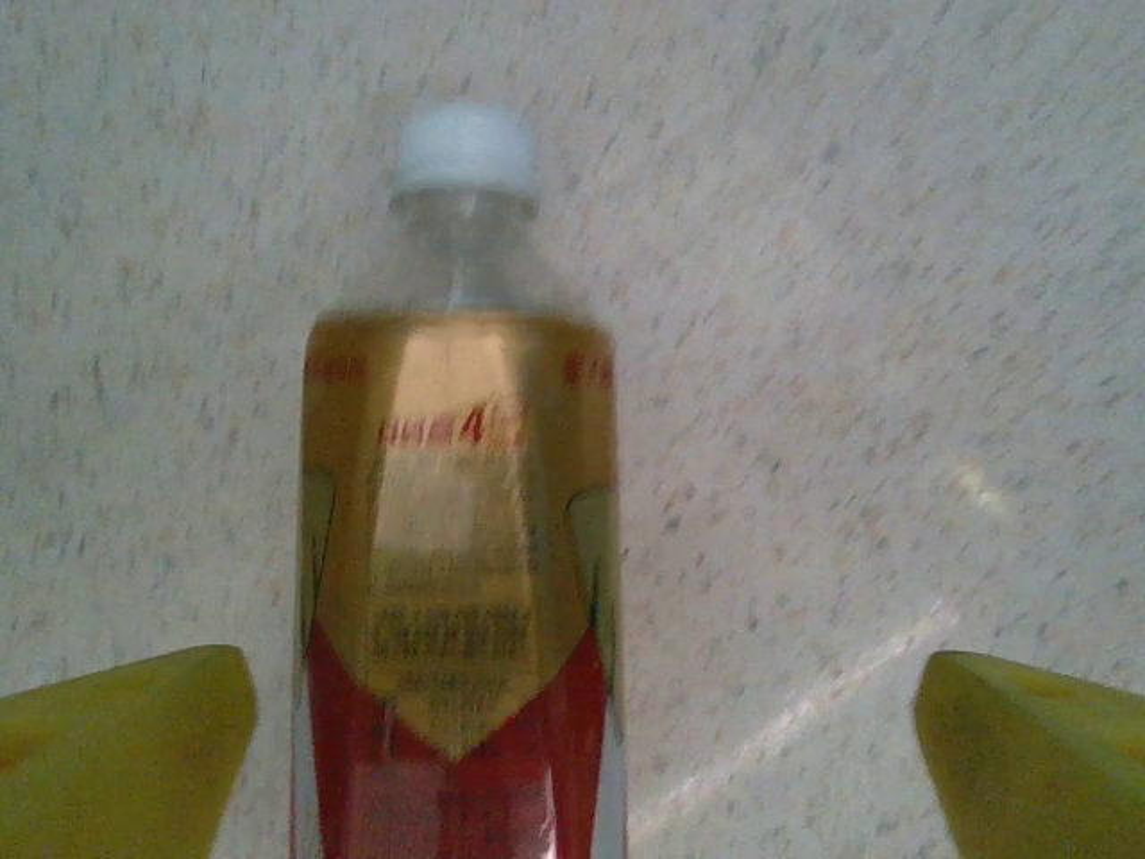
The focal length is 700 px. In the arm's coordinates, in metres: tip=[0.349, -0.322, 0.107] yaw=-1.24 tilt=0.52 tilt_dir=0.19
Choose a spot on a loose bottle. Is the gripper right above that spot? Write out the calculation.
Loose bottle: at (457, 573)
Going straight down, the gripper lands at: (569, 629)
Gap right in the image ~ -0.020 m
Gap up in the image ~ 0.010 m
Image right, in the arm's axes = (cos(yaw), sin(yaw)) = (cos(-1.24), sin(-1.24)) = (0.325, -0.946)
Image up, in the arm's axes = (-sin(yaw), cos(yaw)) = (0.946, 0.325)
Move = gap right * image right + gap up * image up = -0.020 * (0.325, -0.946) + 0.010 * (0.946, 0.325) = (0.003, 0.022) m
New position = tip + move = (0.349, -0.322) + (0.003, 0.022) = (0.352, -0.300) m
Distance to move = sqrt(0.003**2 + 0.022**2) = 0.022 m
Lined up (within 0.02 m)? 0.022 >= 0.02, so no
